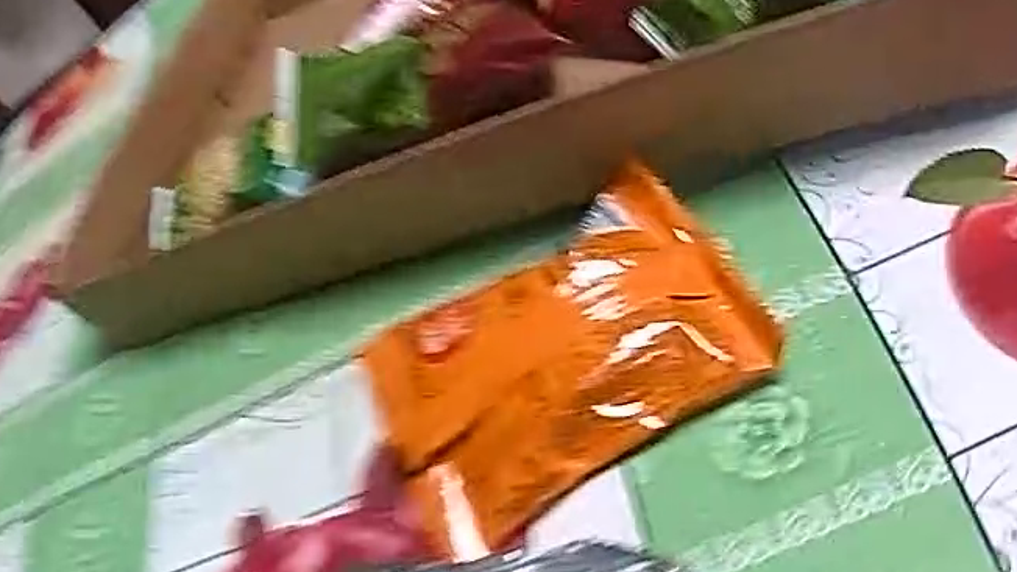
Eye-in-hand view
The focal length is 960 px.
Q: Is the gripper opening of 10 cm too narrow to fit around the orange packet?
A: nope
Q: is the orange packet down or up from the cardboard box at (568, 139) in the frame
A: down
